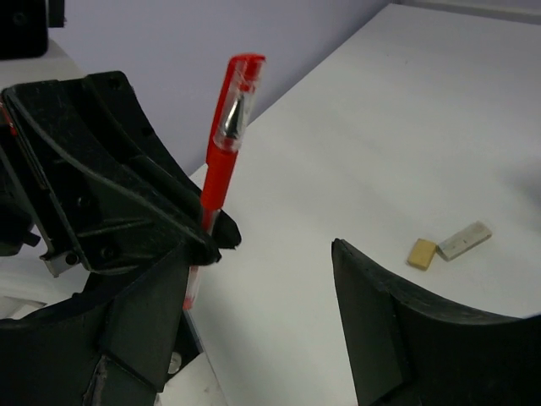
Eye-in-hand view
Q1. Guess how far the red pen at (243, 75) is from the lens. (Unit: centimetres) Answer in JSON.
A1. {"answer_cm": 11.2}

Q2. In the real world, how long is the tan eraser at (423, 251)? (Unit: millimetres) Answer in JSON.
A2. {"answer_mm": 34}

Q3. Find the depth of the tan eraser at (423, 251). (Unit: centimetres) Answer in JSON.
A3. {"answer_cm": 38.5}

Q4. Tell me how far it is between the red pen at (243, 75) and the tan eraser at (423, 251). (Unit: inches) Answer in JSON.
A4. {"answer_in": 13.5}

